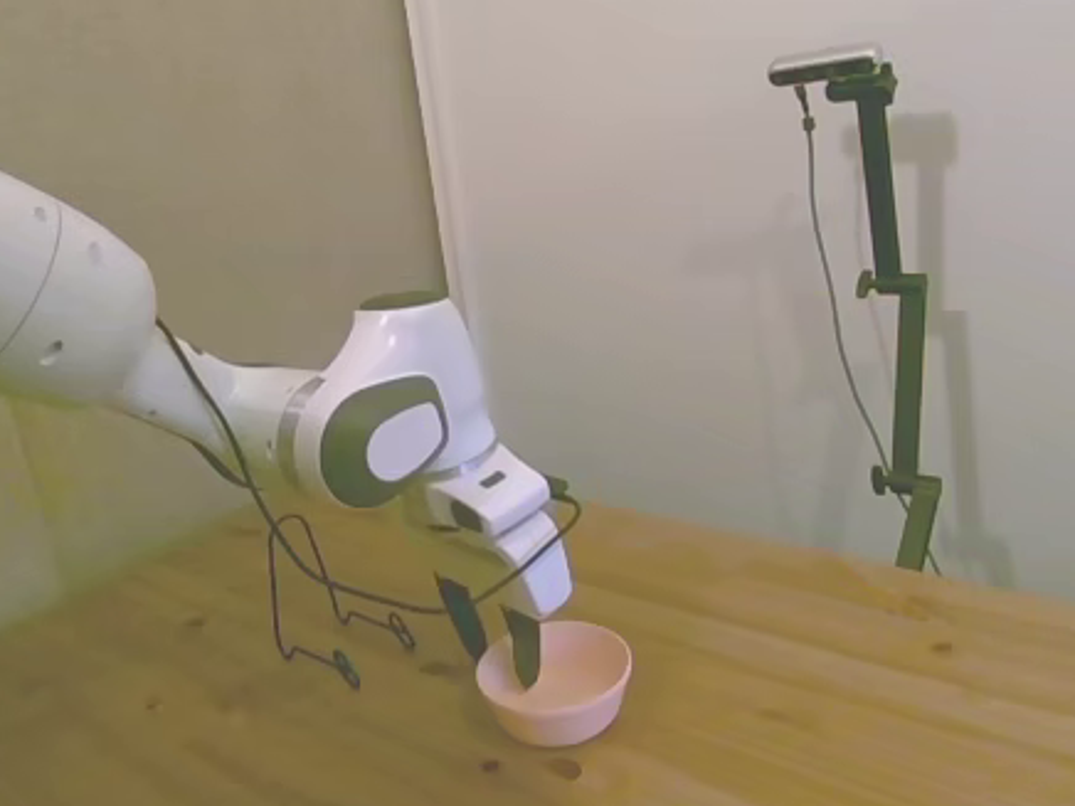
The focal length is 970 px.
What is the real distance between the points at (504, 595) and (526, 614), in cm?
3.3
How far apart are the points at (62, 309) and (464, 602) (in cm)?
47.8
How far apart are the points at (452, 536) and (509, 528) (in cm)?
8.5
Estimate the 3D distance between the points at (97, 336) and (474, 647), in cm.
49.0
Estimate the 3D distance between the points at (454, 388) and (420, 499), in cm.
9.6
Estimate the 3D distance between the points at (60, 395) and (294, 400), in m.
0.182
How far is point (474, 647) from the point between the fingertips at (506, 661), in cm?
3.6
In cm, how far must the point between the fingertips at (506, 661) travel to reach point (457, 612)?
6.1
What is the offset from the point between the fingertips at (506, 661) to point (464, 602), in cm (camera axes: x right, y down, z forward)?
-3.7, -5.0, 0.8
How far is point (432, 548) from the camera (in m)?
0.825
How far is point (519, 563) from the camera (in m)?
0.718
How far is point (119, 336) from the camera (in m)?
0.517
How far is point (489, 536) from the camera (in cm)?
72.7
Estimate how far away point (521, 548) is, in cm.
71.9
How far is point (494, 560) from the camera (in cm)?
75.5
